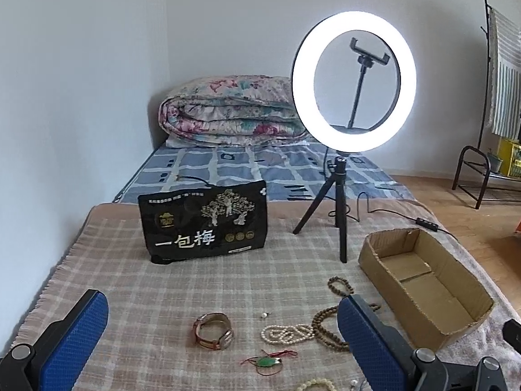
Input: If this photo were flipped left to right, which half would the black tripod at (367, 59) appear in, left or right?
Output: Left
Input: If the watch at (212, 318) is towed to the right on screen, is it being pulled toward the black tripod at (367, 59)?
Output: Yes
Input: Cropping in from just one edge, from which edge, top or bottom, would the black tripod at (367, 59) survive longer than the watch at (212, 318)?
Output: Bottom
